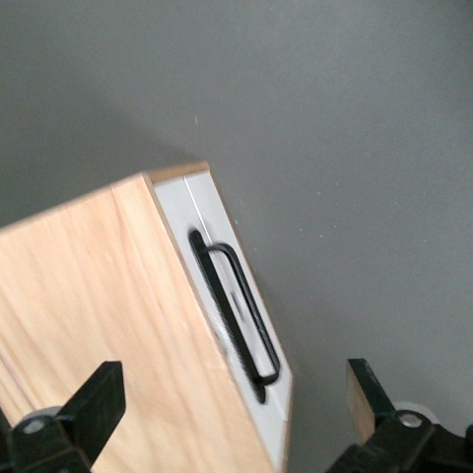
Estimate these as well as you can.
**gripper has to go right for the handle at (x=260, y=381)?**
yes

**What's the distance to the handle at (x=260, y=381) from the camera position in m?**
0.421 meters

